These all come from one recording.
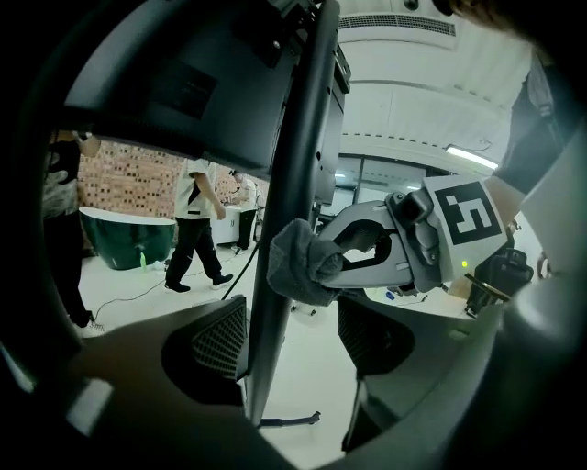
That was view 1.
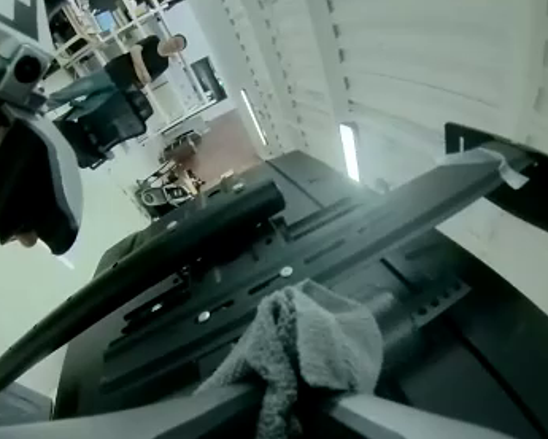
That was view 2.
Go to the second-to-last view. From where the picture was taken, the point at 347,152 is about 3.095 meters away.
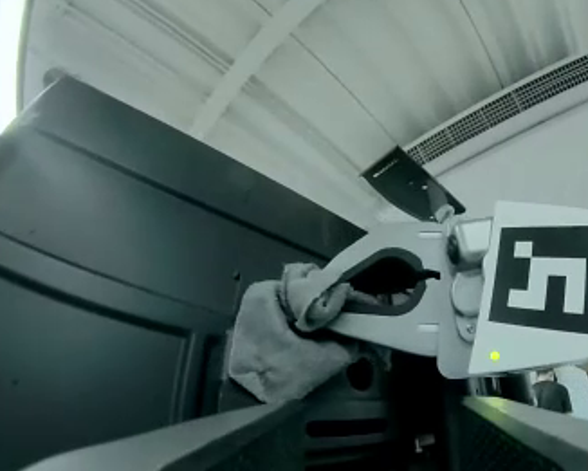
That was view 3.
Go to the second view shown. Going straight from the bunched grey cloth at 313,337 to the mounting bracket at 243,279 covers 0.155 meters.
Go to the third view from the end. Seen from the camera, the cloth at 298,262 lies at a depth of 0.111 meters.
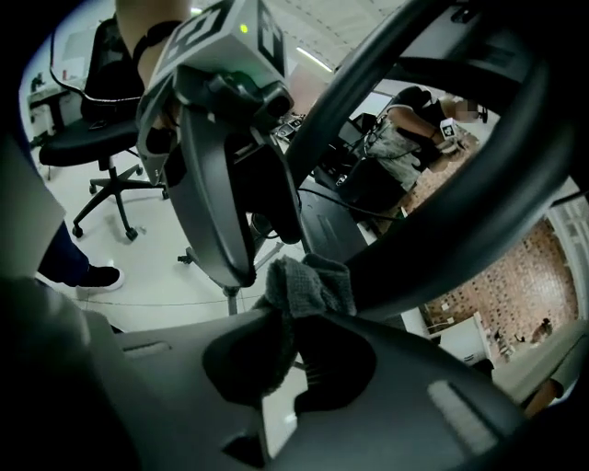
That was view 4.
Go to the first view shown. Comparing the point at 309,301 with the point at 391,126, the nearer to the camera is the point at 309,301.
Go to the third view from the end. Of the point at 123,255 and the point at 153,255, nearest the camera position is the point at 153,255.
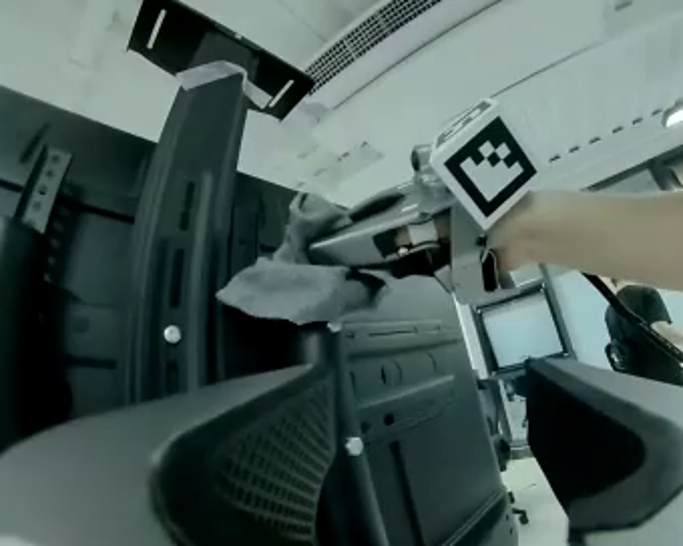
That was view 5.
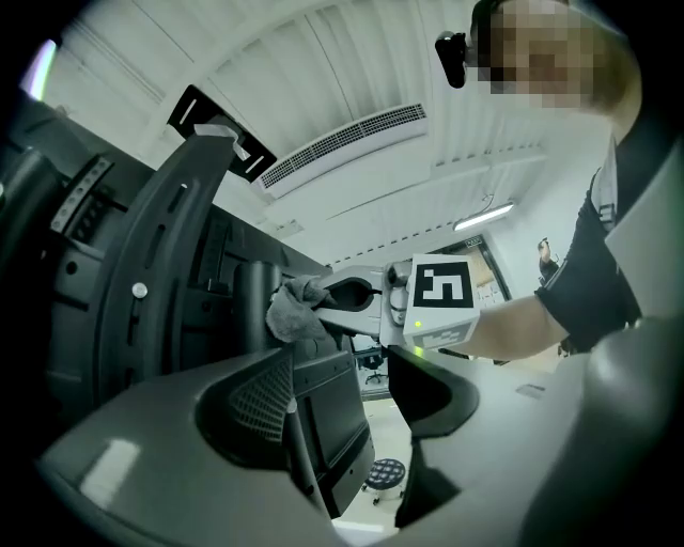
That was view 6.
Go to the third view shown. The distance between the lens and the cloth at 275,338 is 0.187 meters.
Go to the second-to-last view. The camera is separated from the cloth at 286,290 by 0.245 meters.
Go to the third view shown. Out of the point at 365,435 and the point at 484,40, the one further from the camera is the point at 484,40.
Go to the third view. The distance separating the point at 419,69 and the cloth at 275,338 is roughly 1.571 meters.
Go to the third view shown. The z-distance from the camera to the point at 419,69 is 1.249 meters.
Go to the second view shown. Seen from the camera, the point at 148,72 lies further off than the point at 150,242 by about 2.115 meters.
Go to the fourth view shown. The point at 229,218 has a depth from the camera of 0.057 meters.
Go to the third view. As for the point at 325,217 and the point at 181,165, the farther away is the point at 325,217.
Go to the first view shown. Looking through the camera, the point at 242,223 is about 2.580 meters away.
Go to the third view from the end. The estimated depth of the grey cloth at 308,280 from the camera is 0.095 meters.
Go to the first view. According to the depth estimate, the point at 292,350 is 0.818 meters from the camera.
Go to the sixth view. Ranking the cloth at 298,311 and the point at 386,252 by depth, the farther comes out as the point at 386,252.
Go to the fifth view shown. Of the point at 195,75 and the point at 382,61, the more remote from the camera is the point at 382,61.
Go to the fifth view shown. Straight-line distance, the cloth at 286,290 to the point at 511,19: 1.439 meters.
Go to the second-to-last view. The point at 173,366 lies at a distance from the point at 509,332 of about 3.612 meters.
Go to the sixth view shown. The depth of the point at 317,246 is 2.795 meters.
